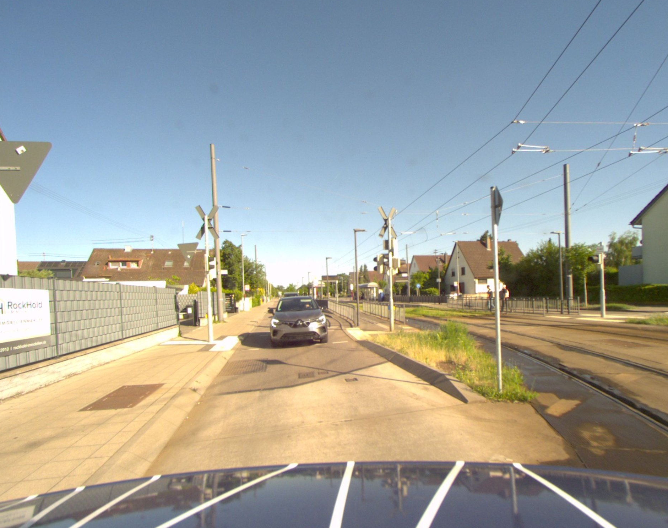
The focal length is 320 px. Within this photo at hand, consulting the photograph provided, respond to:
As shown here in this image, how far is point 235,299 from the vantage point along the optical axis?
32441 millimetres

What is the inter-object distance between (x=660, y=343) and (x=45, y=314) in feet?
45.4

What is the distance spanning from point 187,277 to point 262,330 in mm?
28712

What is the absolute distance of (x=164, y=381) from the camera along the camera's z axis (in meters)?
6.27

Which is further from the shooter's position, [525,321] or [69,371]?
[525,321]

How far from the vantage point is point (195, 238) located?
11782 millimetres

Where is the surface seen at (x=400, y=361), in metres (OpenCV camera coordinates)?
(1.48, 2.17, 6.88)

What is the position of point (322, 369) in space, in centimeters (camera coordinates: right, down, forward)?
(-25, 242, 723)

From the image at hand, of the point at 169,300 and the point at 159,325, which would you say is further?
the point at 169,300

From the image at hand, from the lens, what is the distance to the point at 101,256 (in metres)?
55.4

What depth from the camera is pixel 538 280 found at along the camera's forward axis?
30407 millimetres

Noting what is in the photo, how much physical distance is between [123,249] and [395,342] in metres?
61.4

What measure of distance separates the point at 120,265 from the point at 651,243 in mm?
66709

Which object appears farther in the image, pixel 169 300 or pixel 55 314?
pixel 169 300

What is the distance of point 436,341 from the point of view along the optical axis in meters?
9.02

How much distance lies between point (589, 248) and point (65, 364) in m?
27.5

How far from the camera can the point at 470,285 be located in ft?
167

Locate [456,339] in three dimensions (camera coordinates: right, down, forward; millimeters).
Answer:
(3284, 2005, 8252)

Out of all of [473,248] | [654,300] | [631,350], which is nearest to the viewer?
[631,350]

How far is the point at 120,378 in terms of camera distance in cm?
658

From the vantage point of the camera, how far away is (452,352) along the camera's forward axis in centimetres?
748

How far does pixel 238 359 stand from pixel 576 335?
34.5 ft

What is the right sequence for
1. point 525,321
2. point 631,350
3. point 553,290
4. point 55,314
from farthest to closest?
point 553,290
point 525,321
point 631,350
point 55,314
